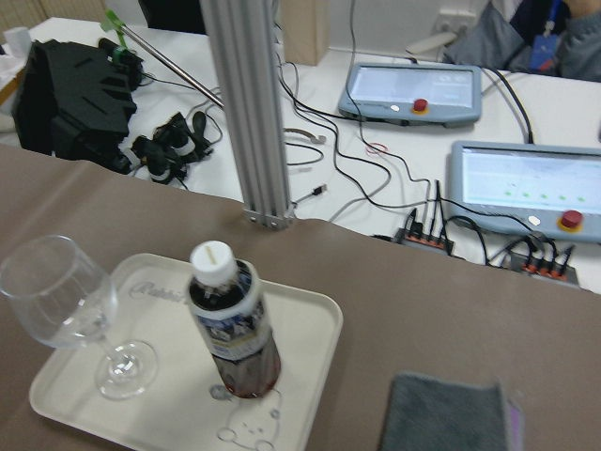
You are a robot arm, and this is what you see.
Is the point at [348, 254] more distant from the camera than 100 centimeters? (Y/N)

N

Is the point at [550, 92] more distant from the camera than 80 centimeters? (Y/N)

Y

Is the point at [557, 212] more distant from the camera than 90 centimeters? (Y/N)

N

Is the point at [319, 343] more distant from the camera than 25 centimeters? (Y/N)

Y

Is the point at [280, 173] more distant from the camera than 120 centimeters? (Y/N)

N

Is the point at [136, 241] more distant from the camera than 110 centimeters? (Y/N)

N

